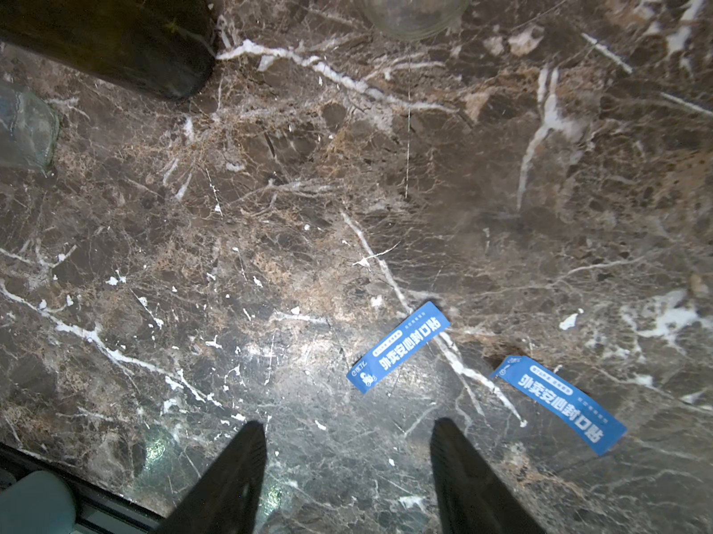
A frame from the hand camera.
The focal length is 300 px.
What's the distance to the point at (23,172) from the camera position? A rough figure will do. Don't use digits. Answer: Twenty-seven centimetres
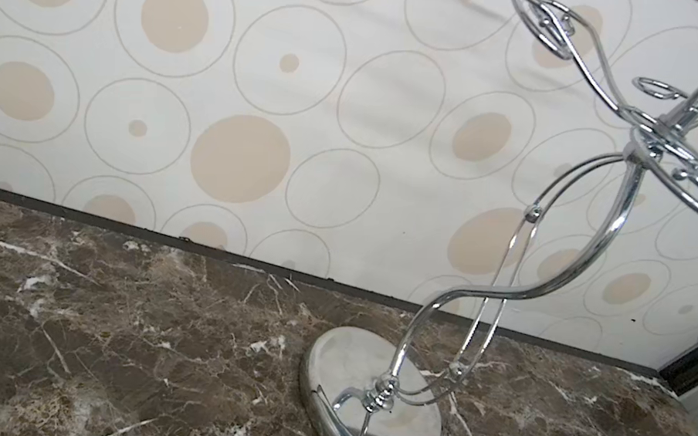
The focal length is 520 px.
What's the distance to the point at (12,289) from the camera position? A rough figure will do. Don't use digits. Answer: Thirty-nine centimetres
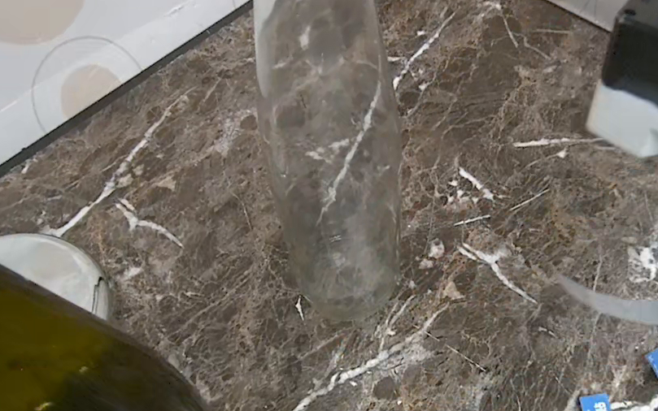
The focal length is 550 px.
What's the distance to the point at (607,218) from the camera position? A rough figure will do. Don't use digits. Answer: Forty-one centimetres
